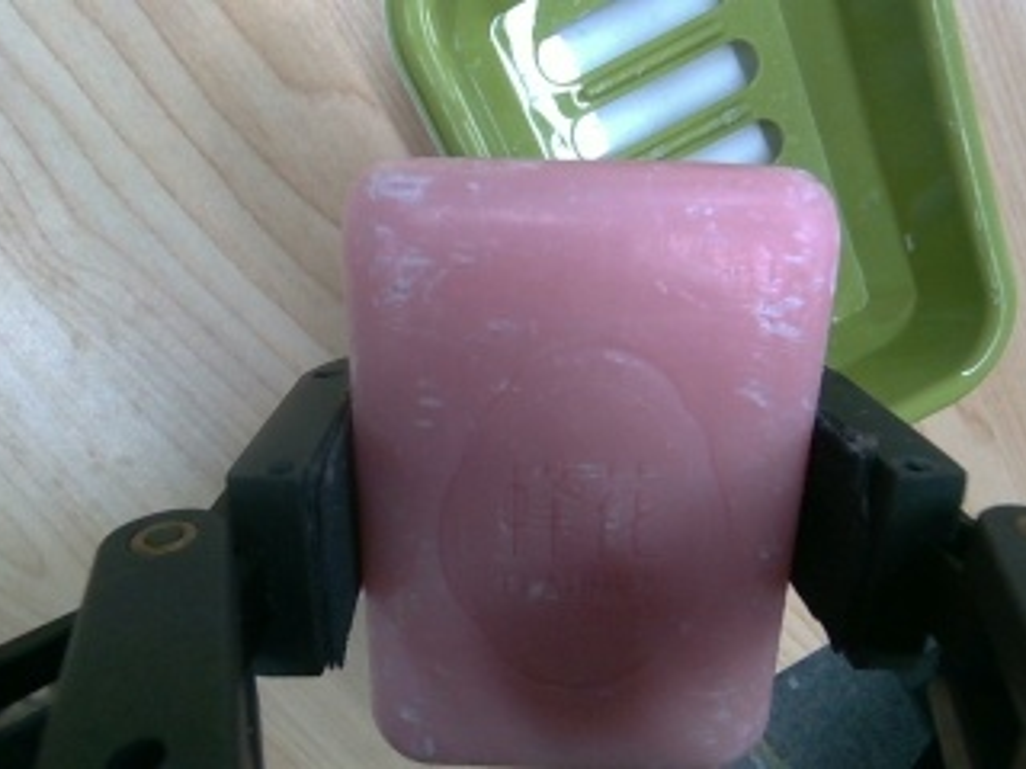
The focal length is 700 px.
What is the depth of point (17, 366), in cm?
15.6
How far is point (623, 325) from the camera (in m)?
0.07
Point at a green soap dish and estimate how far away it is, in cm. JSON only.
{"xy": [812, 84], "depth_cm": 14.5}
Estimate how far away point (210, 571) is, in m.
0.06
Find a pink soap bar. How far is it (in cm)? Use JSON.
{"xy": [588, 299], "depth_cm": 7.2}
